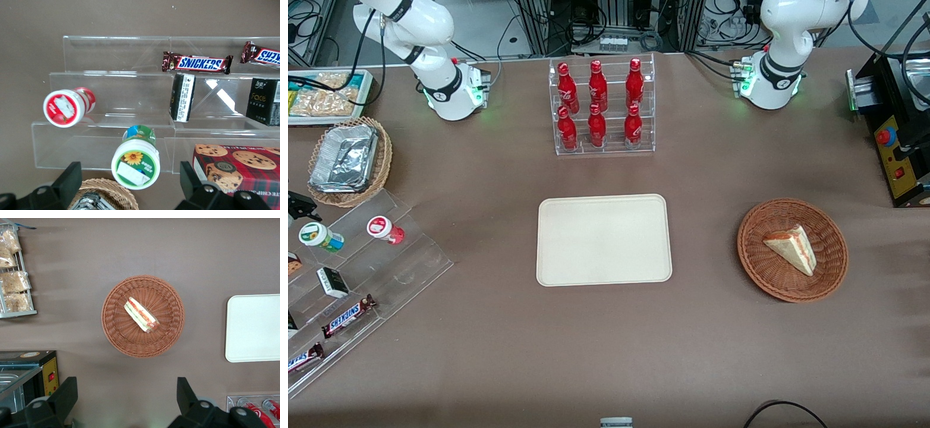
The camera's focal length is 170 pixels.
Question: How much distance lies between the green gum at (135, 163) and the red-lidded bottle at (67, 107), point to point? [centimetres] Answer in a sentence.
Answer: The real-world distance between the green gum at (135, 163) and the red-lidded bottle at (67, 107) is approximately 12.8 cm.

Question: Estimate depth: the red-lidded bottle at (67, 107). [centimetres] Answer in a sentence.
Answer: From the lens, the red-lidded bottle at (67, 107) is about 23.9 cm away.

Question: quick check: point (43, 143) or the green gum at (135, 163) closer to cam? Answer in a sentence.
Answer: Of point (43, 143) and the green gum at (135, 163), the shallower in depth is the green gum at (135, 163).

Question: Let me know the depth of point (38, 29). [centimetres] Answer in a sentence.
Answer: The depth of point (38, 29) is 38.5 cm.

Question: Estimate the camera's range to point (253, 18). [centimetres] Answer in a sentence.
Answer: In camera coordinates, point (253, 18) has a depth of 36.9 cm.

